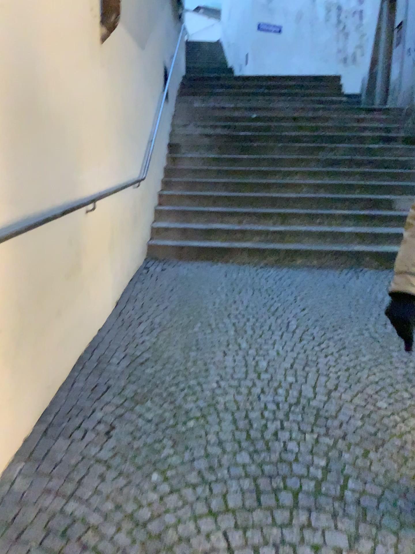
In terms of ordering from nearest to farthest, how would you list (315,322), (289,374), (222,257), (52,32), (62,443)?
(62,443) < (52,32) < (289,374) < (315,322) < (222,257)

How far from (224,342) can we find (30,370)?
4.25 feet

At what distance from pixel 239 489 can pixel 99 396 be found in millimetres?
837

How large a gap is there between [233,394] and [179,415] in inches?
12.9

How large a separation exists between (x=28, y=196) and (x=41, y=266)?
298mm

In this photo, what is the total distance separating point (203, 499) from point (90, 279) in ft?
4.79

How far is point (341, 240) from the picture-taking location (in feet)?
16.2

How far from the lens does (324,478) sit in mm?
1693

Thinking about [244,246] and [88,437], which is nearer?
[88,437]

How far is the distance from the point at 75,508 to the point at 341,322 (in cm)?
220

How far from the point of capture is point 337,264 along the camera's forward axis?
4.52 meters

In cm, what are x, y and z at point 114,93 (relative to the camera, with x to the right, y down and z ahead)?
(-60, -116, 301)

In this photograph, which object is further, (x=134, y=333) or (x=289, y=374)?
(x=134, y=333)

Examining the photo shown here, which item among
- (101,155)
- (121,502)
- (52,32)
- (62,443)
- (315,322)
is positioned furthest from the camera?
(315,322)

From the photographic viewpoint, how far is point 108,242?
3006 millimetres

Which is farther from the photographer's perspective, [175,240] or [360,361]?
[175,240]

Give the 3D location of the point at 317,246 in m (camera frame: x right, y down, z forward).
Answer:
(1.17, -0.25, 4.83)

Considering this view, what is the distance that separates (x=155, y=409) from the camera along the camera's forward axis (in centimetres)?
208

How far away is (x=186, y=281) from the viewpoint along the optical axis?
13.0 feet

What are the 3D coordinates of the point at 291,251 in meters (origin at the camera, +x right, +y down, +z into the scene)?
(0.89, -0.21, 4.78)

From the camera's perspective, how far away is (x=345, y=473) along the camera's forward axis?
1721 mm

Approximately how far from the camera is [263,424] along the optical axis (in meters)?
2.02

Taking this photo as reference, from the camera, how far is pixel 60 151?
2.07 m
